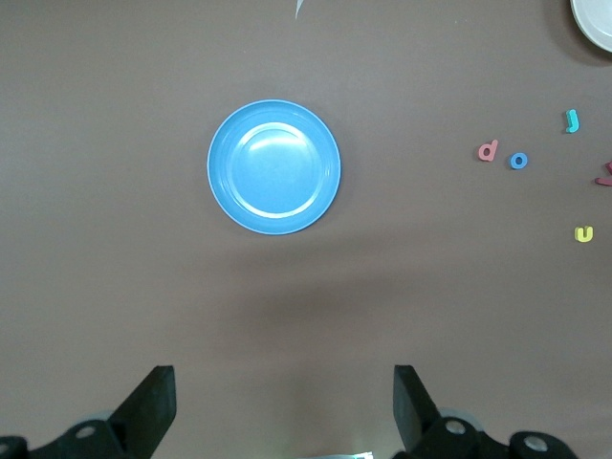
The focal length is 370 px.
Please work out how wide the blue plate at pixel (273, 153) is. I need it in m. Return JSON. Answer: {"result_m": 0.196}
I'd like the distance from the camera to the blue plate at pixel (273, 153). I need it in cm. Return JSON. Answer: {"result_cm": 56.2}
